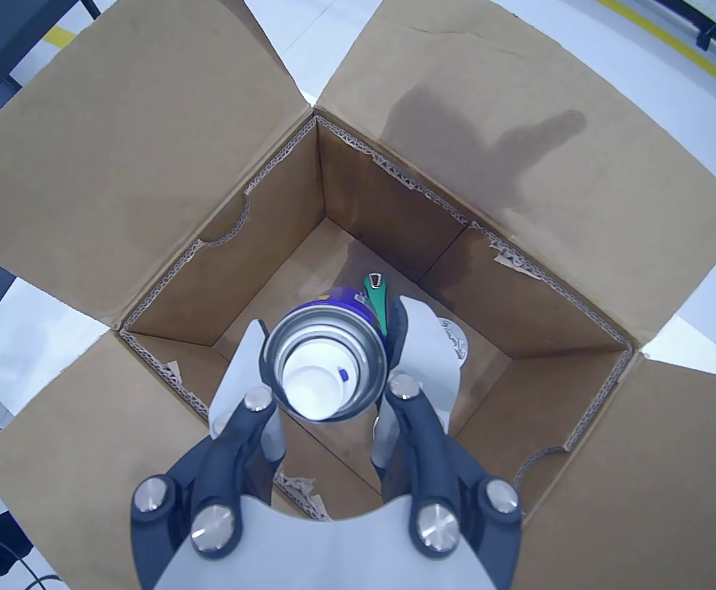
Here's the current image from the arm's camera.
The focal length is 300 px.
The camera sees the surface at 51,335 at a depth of 35.7 centimetres.
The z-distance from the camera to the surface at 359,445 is 32.8 centimetres.
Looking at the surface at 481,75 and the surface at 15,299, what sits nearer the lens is the surface at 481,75.
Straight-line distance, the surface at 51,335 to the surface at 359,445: 42.4 centimetres.
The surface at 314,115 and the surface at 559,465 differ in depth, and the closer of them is the surface at 559,465.
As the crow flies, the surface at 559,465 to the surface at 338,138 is 28.6 centimetres.
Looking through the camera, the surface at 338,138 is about 24.1 centimetres away.
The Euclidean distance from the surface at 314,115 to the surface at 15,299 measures 48.5 centimetres.
